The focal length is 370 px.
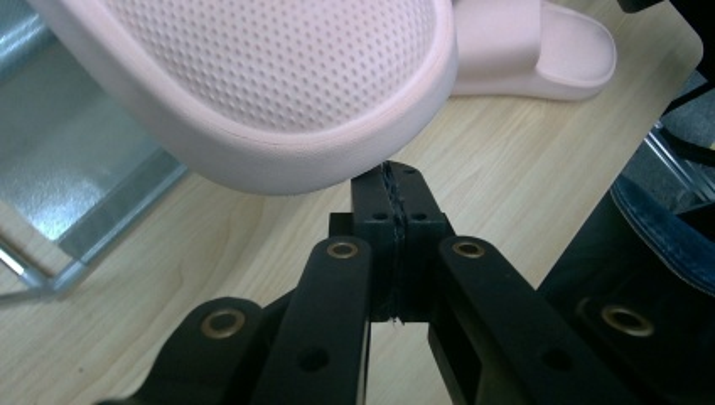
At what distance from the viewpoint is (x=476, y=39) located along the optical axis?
0.974ft

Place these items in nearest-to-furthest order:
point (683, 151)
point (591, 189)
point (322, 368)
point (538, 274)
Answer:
point (322, 368) < point (538, 274) < point (591, 189) < point (683, 151)

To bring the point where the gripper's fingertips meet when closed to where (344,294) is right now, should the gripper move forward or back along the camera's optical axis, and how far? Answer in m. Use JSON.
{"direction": "back", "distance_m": 0.042}

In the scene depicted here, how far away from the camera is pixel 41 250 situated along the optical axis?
267mm

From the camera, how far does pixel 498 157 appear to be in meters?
0.360

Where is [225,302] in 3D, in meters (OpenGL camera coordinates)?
(-0.023, -0.018, -0.064)

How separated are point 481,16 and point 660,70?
0.914ft

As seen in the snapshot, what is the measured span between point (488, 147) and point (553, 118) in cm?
8.6

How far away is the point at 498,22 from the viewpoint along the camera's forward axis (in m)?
0.293

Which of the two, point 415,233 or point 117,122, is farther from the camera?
point 117,122

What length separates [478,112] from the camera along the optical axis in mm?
360

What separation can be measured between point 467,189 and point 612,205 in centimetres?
24.0

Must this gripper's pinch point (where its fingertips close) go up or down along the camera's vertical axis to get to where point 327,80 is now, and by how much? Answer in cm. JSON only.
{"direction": "up", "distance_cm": 2.8}

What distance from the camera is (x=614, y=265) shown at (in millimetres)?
421

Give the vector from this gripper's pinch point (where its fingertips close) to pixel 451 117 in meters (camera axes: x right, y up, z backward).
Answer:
(0.085, 0.078, -0.245)

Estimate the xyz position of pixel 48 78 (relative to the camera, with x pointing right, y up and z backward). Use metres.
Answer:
(-0.235, 0.095, -0.276)

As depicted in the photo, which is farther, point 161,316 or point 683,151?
point 683,151

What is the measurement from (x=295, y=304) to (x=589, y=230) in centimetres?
48.9

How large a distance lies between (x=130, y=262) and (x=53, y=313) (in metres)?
0.061

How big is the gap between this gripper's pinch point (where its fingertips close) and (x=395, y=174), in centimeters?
2.2

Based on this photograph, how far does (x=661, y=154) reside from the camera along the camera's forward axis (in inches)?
49.71

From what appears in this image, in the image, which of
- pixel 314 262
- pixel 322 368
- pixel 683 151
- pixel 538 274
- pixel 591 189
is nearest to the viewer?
pixel 322 368

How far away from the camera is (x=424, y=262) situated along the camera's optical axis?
3.55 inches

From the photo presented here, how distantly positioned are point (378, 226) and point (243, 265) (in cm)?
23.5

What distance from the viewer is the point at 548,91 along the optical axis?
1.183 ft

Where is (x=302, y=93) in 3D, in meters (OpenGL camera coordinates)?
(-0.014, 0.028, -0.094)

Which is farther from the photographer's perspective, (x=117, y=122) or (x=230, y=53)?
(x=117, y=122)
